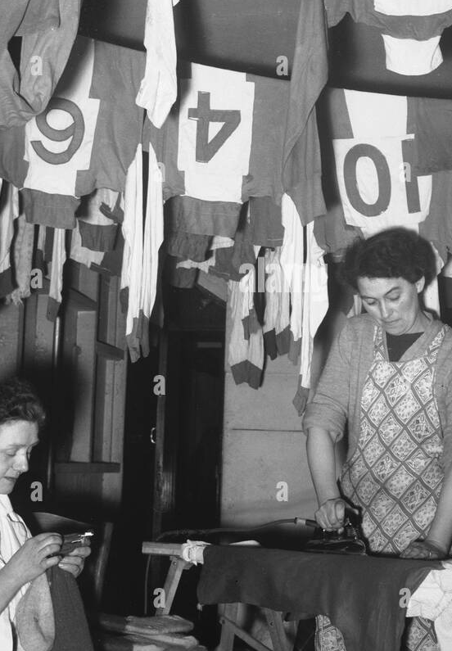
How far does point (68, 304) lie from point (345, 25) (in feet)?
10.5

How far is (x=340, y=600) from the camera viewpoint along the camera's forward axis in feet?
9.74

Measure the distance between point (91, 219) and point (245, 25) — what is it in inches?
64.6

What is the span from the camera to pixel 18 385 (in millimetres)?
3505

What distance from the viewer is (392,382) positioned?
3707 millimetres

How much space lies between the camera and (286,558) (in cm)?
322

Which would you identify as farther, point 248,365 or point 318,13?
point 248,365

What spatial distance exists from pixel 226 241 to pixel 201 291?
113 inches

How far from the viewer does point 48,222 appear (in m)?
5.51

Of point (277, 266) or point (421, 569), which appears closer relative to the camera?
point (421, 569)

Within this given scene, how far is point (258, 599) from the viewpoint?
332cm

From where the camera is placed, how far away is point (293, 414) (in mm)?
8269

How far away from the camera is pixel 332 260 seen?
23.8 ft

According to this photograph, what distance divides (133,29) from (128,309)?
6.43ft

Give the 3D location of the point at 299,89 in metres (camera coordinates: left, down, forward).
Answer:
(-0.31, -1.01, 4.26)

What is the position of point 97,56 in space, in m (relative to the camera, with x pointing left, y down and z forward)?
(0.65, -1.37, 5.10)

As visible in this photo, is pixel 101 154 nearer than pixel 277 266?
Yes

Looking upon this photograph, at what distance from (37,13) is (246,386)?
4.84 m

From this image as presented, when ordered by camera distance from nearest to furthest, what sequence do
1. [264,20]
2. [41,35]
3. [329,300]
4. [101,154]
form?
1. [41,35]
2. [101,154]
3. [264,20]
4. [329,300]

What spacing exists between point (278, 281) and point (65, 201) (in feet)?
7.23

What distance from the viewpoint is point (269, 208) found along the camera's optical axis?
6.23 metres

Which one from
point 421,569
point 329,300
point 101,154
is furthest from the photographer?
point 329,300

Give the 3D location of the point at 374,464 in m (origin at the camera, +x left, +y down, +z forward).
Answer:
(-0.55, 0.51, 3.67)
